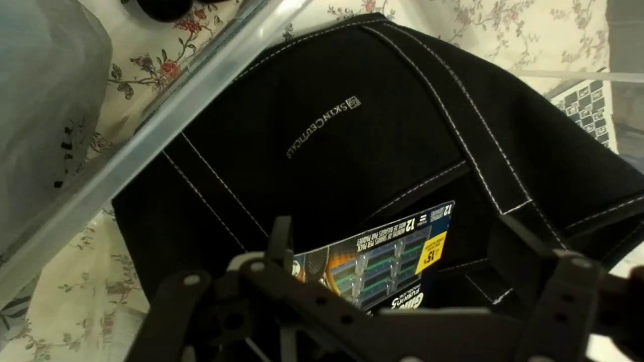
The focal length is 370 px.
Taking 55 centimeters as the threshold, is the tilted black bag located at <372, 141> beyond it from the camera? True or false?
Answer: false
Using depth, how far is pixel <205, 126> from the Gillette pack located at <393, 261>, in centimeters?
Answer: ~21.5 centimeters
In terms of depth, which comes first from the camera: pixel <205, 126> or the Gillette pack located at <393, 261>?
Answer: the Gillette pack located at <393, 261>
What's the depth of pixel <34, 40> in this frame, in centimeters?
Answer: ~19.4 centimeters
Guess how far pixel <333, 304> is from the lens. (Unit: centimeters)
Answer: ~9.0 centimeters
